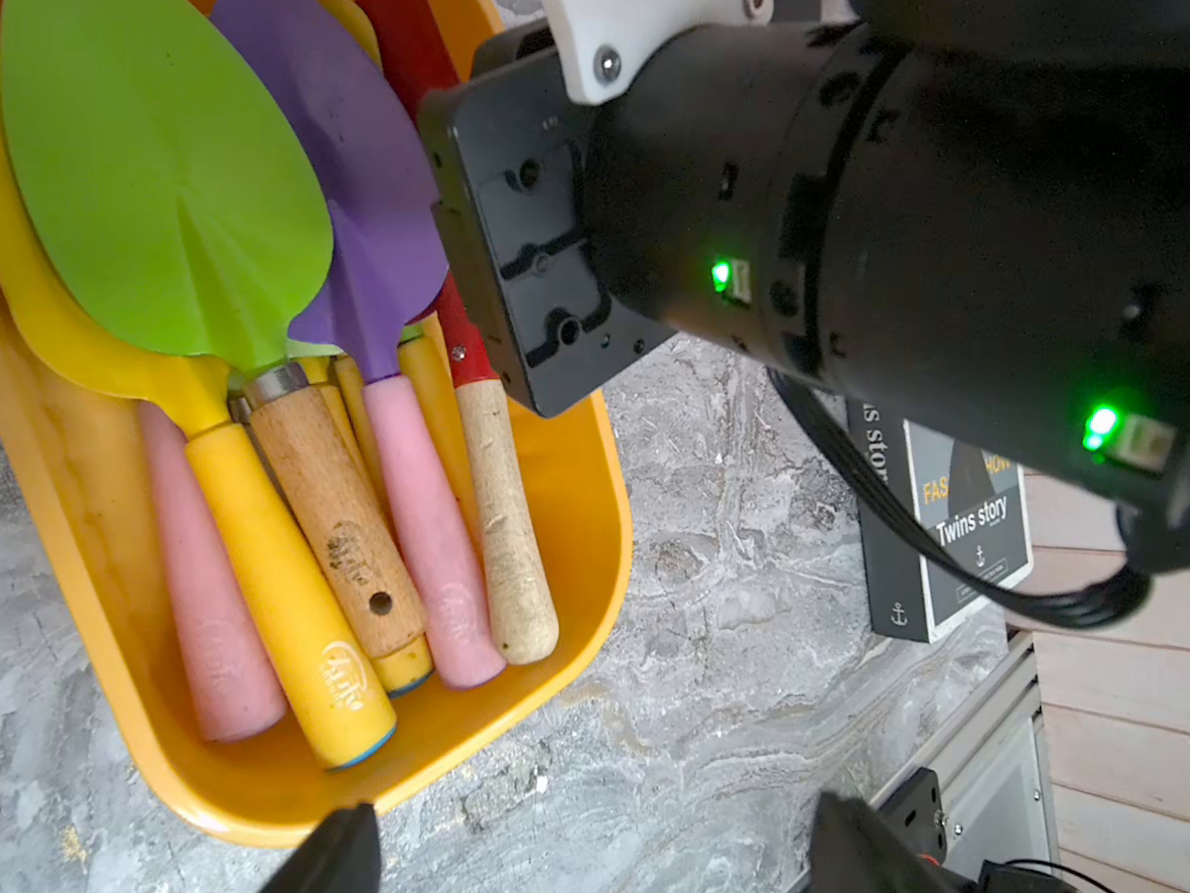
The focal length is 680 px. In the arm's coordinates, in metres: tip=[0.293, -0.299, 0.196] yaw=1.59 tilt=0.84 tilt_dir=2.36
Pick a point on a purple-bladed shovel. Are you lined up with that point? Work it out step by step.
Purple-bladed shovel: at (359, 169)
Where the gripper would land if it went straight down: (316, 661)
Offset right in the picture ≈ 0.005 m
Offset up in the picture ≈ 0.134 m
Picture right, in the arm's axes = (cos(yaw), sin(yaw)) = (cos(1.59), sin(1.59)) = (-0.019, 1.000)
Picture up, in the arm's axes = (-sin(yaw), cos(yaw)) = (-1.000, -0.019)
Move = offset right · picture right + offset up · picture up = 0.005 · (-0.019, 1.000) + 0.134 · (-1.000, -0.019) = (-0.134, 0.002) m
Goal = tip + move = (0.293, -0.299) + (-0.134, 0.002) = (0.159, -0.297) m
Distance to move = √((-0.134)² + 0.002²) = 0.134 m
Lined up (within 0.02 m)? 0.134 ≥ 0.02, so no
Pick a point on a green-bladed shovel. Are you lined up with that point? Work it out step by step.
Green-bladed shovel: at (157, 149)
Where the gripper would land if it went straight down: (316, 661)
Offset right in the picture ≈ -0.046 m
Offset up in the picture ≈ 0.125 m
Picture right, in the arm's axes = (cos(yaw), sin(yaw)) = (cos(1.59), sin(1.59)) = (-0.019, 1.000)
Picture up, in the arm's axes = (-sin(yaw), cos(yaw)) = (-1.000, -0.019)
Move = offset right · picture right + offset up · picture up = -0.046 · (-0.019, 1.000) + 0.125 · (-1.000, -0.019) = (-0.124, -0.048) m
Goal = tip + move = (0.293, -0.299) + (-0.124, -0.048) = (0.169, -0.347) m
Distance to move = √((-0.124)² + (-0.048)²) = 0.133 m
Lined up (within 0.02 m)? 0.133 ≥ 0.02, so no
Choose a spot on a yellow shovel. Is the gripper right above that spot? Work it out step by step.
Yellow shovel: at (273, 578)
Where the gripper would land if it went straight down: (316, 661)
Offset right in the picture ≈ -0.013 m
Offset up in the picture ≈ 0.022 m
Picture right, in the arm's axes = (cos(yaw), sin(yaw)) = (cos(1.59), sin(1.59)) = (-0.019, 1.000)
Picture up, in the arm's axes = (-sin(yaw), cos(yaw)) = (-1.000, -0.019)
Move = offset right · picture right + offset up · picture up = -0.013 · (-0.019, 1.000) + 0.022 · (-1.000, -0.019) = (-0.022, -0.013) m
Goal = tip + move = (0.293, -0.299) + (-0.022, -0.013) = (0.271, -0.312) m
Distance to move = √((-0.022)² + (-0.013)²) = 0.026 m
Lined up (within 0.02 m)? 0.026 ≥ 0.02, so no
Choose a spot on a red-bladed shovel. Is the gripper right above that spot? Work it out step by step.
Red-bladed shovel: at (505, 507)
Where the gripper would land if it went straight down: (316, 661)
Offset right in the picture ≈ 0.056 m
Offset up in the picture ≈ 0.041 m
Picture right, in the arm's axes = (cos(yaw), sin(yaw)) = (cos(1.59), sin(1.59)) = (-0.019, 1.000)
Picture up, in the arm's axes = (-sin(yaw), cos(yaw)) = (-1.000, -0.019)
Move = offset right · picture right + offset up · picture up = 0.056 · (-0.019, 1.000) + 0.041 · (-1.000, -0.019) = (-0.042, 0.055) m
Goal = tip + move = (0.293, -0.299) + (-0.042, 0.055) = (0.251, -0.244) m
Distance to move = √((-0.042)² + 0.055²) = 0.069 m
Lined up (within 0.02 m)? 0.069 ≥ 0.02, so no
